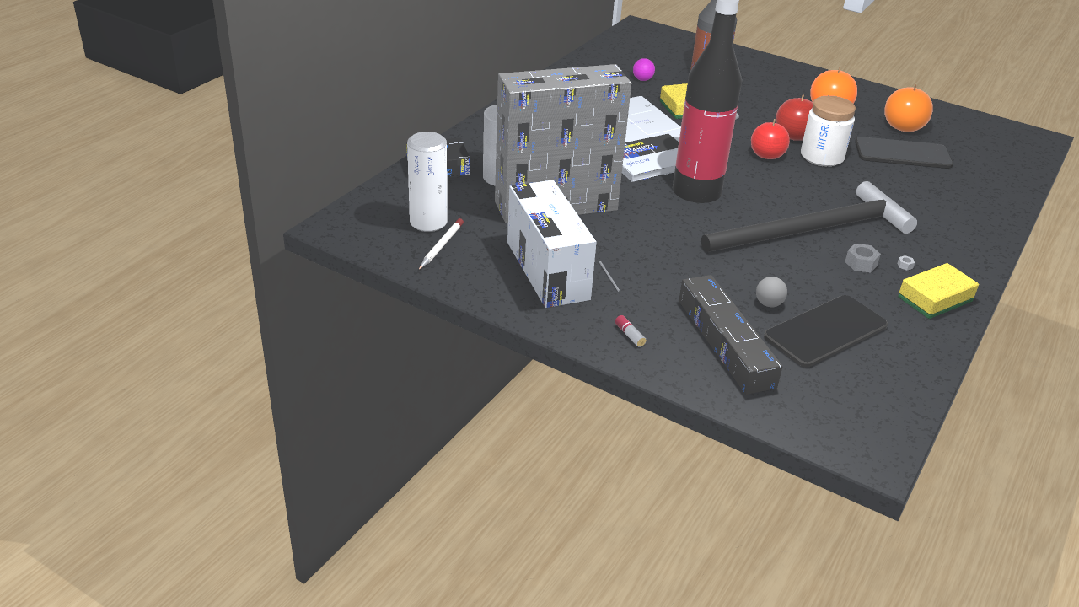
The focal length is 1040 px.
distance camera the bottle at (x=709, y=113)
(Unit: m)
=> 1.47 meters
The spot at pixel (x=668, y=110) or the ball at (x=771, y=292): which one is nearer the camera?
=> the ball at (x=771, y=292)
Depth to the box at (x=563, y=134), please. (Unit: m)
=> 1.43 meters
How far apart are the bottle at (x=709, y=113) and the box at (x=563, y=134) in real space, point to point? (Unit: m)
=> 0.22 meters
